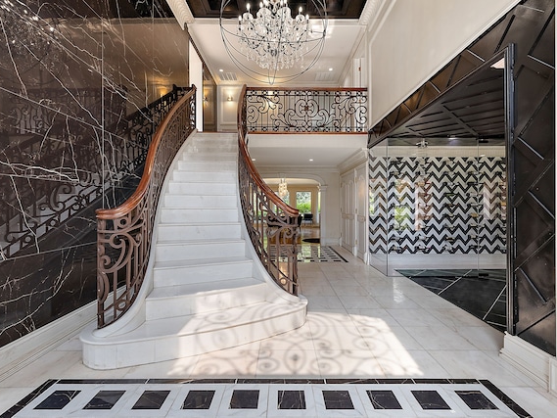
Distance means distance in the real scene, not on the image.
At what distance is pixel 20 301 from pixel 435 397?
3.12 m

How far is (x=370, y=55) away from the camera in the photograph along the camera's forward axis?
639cm

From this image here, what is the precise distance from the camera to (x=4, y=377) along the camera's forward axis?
2092 millimetres

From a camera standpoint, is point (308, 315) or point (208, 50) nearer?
point (308, 315)

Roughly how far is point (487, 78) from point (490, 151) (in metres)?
3.58

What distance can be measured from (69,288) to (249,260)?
1.79m

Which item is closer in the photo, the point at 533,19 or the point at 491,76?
the point at 533,19

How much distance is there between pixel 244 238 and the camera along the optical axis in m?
3.76

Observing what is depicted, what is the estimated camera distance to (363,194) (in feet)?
22.9

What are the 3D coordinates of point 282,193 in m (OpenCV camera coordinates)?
(0.15, -0.70, 13.41)

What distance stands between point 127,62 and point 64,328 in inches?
130

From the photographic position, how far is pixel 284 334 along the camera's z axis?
2889 mm

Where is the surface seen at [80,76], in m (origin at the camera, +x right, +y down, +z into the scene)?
(-2.04, -1.36, 3.00)

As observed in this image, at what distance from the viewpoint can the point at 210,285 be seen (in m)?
3.03

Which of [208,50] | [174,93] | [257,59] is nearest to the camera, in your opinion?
[257,59]

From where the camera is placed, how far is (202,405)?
1.86 meters

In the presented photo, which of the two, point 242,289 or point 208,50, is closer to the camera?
point 242,289

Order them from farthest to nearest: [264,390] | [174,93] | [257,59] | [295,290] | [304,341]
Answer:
1. [174,93]
2. [257,59]
3. [295,290]
4. [304,341]
5. [264,390]

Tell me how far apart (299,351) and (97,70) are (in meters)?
3.59

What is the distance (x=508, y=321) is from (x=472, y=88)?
234cm

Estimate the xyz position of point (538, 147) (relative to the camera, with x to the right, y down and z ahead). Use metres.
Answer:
(1.82, -0.43, 2.17)

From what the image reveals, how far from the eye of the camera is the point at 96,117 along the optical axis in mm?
3229

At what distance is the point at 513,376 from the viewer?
7.41 feet
